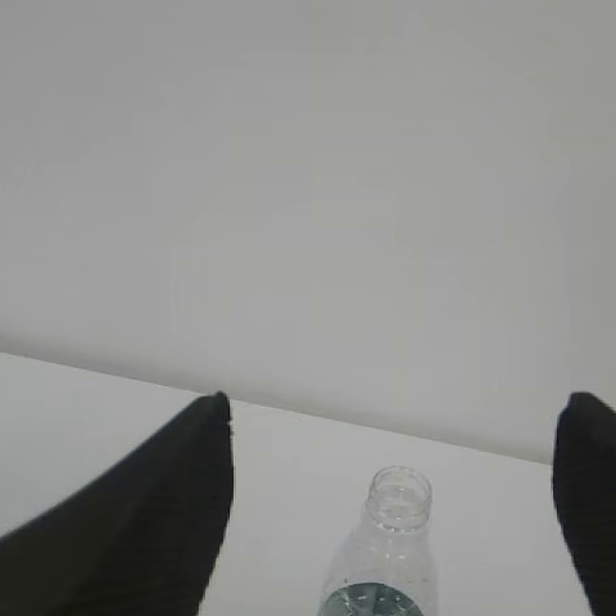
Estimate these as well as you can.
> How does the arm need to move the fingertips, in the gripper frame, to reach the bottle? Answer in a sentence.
To touch the bottle, the robot must shift its gripper 0.2 cm left, 16.4 cm down and 10.8 cm forward.
